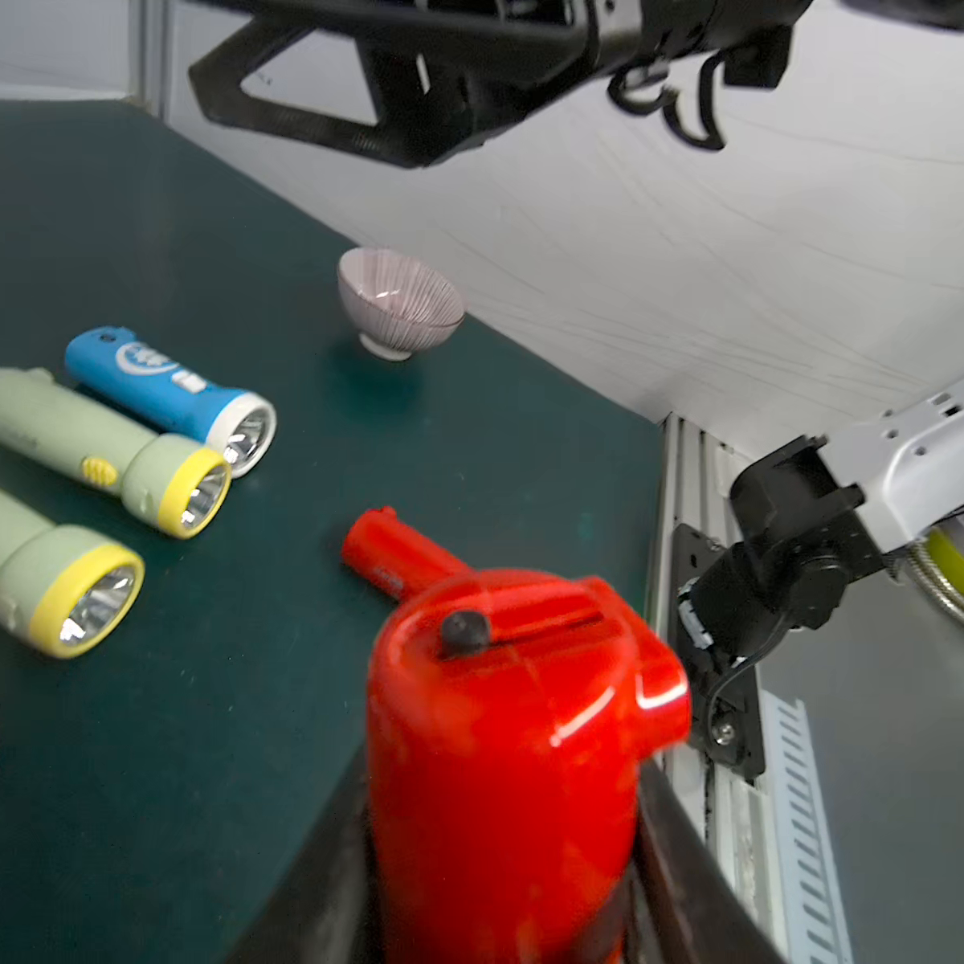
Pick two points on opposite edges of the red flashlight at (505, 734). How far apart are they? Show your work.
Actual span: about 4.3 cm
Endpoints: (366, 748), (689, 716)
Span in pixels = sqrt((689 - 366)^2 + (748 - 716)^2) = 325 px
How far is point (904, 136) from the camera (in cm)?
49.6
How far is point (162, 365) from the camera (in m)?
0.318
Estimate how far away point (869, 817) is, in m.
0.371
